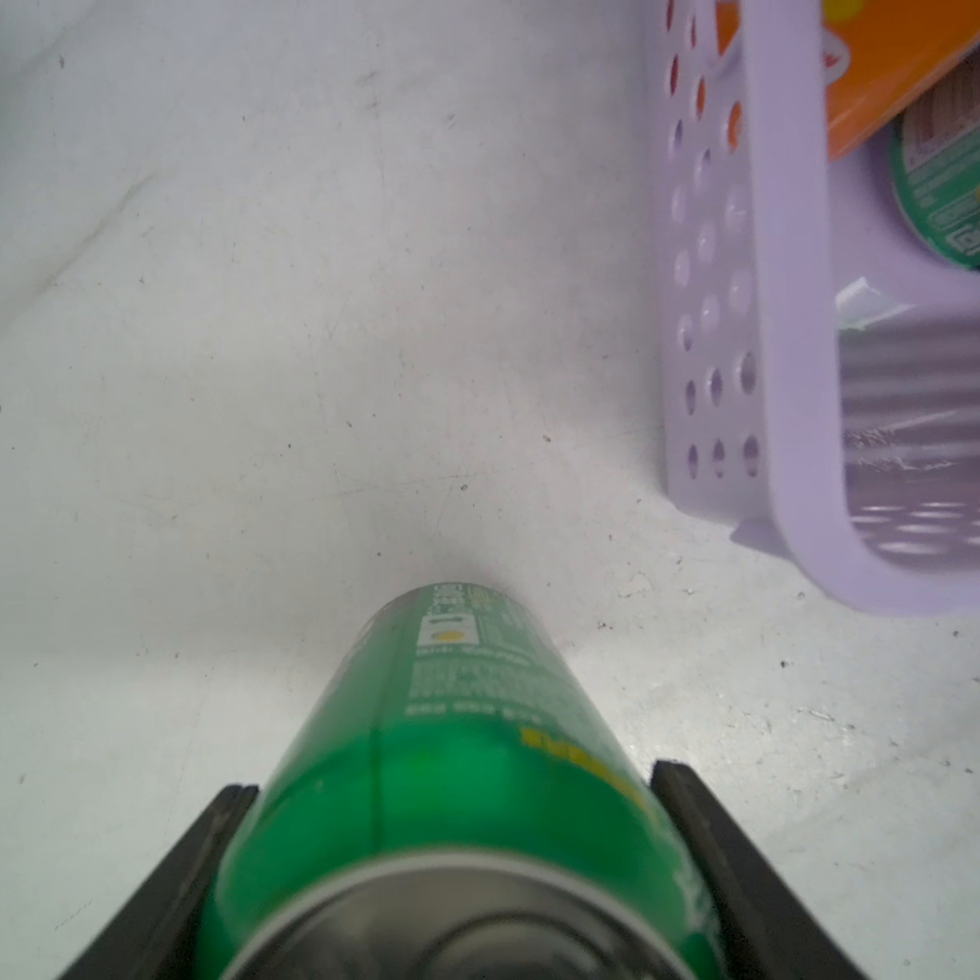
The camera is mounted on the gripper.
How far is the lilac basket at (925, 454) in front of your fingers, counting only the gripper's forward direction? 7.7cm
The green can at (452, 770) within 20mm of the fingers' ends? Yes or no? no
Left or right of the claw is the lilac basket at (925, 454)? right
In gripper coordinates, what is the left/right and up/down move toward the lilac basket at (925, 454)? right: 13.8cm, up: 2.9cm
